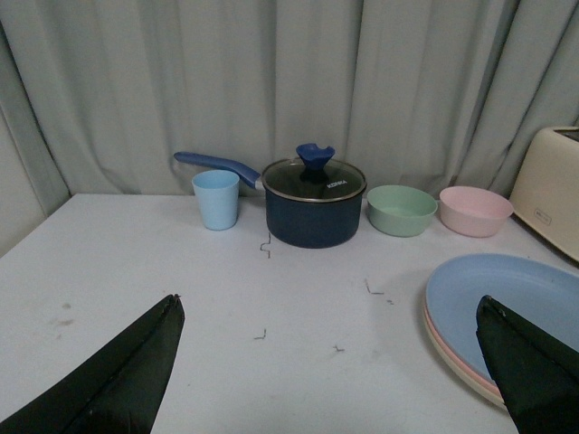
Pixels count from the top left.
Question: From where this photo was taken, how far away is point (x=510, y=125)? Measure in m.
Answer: 0.62 m

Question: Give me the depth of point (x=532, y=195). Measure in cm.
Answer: 62 cm

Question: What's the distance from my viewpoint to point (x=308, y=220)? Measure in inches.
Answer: 21 in

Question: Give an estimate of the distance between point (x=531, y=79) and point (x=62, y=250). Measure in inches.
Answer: 31 in

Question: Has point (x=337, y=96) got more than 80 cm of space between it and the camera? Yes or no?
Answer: no

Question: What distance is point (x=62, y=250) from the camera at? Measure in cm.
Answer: 56 cm

